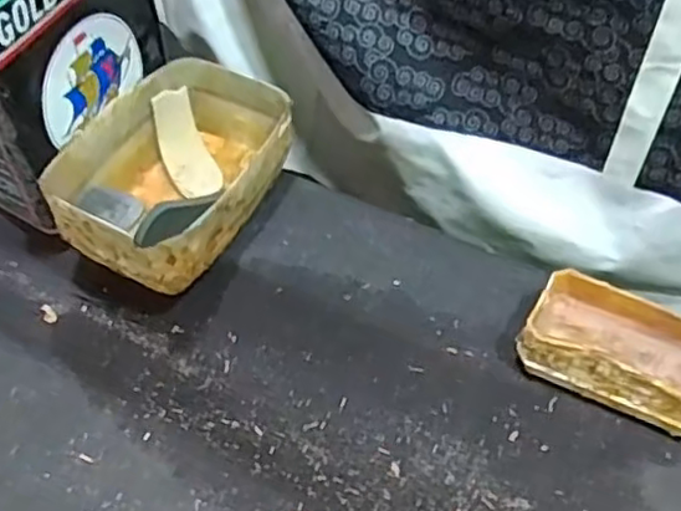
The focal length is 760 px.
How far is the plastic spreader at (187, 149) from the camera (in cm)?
59.7
